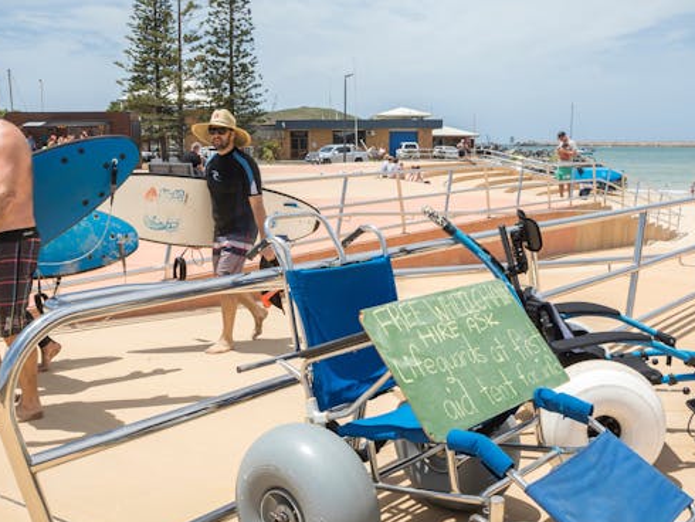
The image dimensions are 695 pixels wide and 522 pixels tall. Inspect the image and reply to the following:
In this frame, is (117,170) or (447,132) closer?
(117,170)

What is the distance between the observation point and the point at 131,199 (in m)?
6.51

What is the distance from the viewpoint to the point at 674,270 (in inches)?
383

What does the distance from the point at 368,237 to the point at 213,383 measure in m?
5.69

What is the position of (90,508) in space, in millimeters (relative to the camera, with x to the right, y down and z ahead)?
(-1018, 977, 2955)

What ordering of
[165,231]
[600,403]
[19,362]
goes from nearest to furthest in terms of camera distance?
[19,362], [600,403], [165,231]

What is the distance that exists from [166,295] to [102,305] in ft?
0.66

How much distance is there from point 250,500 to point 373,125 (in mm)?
65429

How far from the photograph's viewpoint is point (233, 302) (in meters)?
5.43

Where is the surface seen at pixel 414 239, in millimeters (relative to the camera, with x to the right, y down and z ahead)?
(918, -302, 10127)

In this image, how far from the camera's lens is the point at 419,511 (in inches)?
117

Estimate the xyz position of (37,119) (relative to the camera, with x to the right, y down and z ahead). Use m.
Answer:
(-23.50, -10.71, 56.21)

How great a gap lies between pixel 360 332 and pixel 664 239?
1601cm

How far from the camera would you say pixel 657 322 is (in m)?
6.28

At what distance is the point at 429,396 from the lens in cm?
224

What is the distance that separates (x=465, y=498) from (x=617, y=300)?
20.0 ft

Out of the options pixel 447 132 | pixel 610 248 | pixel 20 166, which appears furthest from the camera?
pixel 447 132

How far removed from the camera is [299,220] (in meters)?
6.81

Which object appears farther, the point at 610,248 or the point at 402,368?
the point at 610,248

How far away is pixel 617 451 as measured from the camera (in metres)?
2.21

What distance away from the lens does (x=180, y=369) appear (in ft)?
16.4

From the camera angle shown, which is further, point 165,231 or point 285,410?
point 165,231

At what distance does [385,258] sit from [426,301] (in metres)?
0.41
